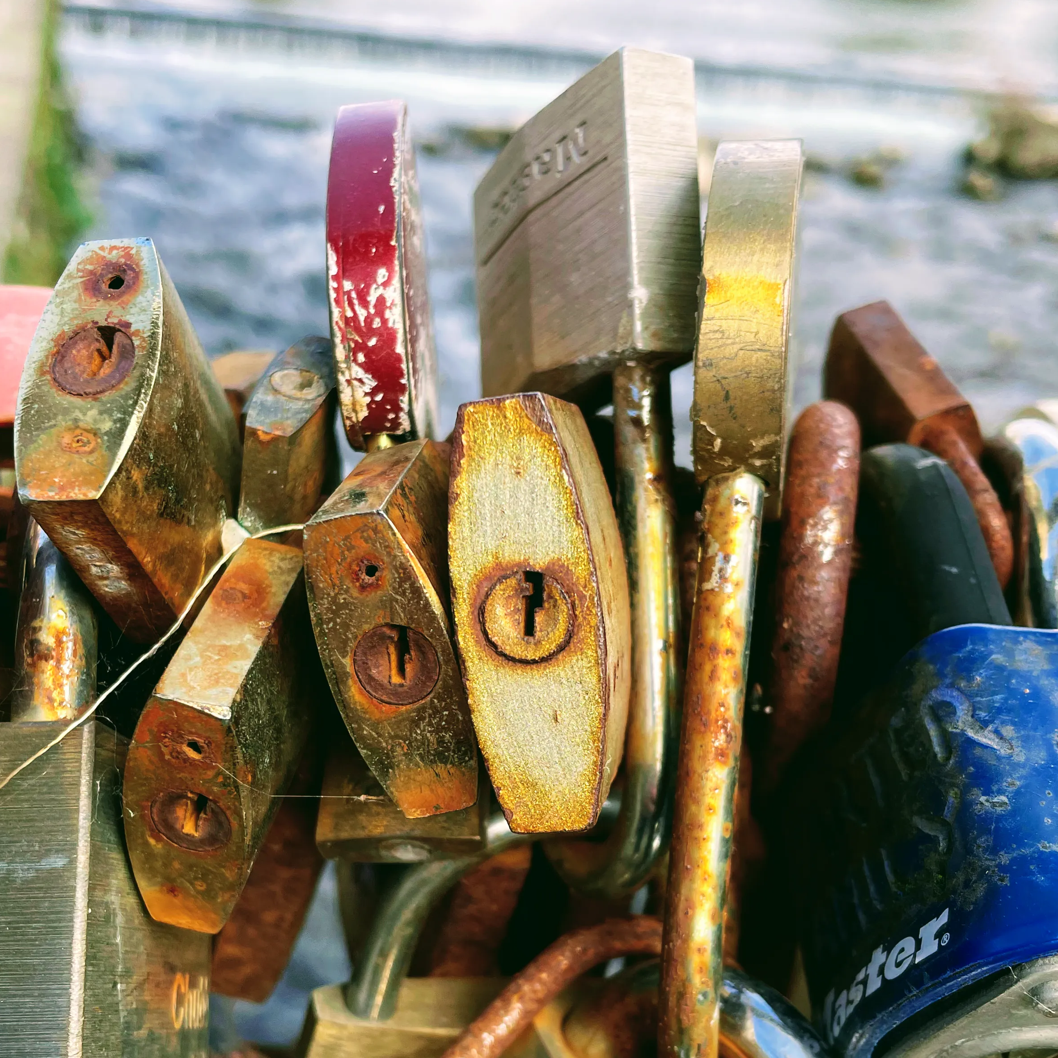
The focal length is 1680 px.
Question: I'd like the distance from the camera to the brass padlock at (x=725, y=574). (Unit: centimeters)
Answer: Roughly 14.8 cm.

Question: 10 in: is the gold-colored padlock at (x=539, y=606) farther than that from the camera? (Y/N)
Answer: N.

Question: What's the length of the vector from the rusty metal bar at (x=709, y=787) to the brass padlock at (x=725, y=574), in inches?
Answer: Around 0.7 in.

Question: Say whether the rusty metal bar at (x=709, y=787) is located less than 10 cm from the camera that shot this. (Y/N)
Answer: N.

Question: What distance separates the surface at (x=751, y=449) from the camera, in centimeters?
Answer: Maybe 14.8 cm.

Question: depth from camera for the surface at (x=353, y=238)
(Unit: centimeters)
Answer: Roughly 14.8 cm.

